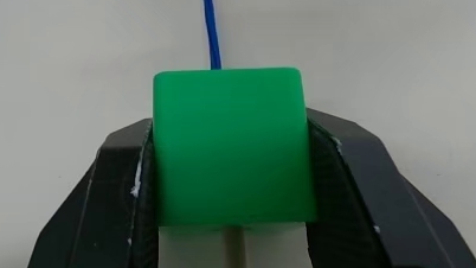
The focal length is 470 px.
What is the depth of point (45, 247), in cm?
6.4
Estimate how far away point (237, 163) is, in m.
0.080
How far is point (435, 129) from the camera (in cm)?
11.1
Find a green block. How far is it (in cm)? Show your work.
Position in the image: (230, 127)
Opposite edges: (228, 70), (237, 224)
Span in the image = √((237 - 228)² + (224 - 70)²) = 154 px
Actual span ≈ 2.7 cm
Depth = focal length · actual span / span in the image = 470 · 2.7 / 154 = 8.2 cm
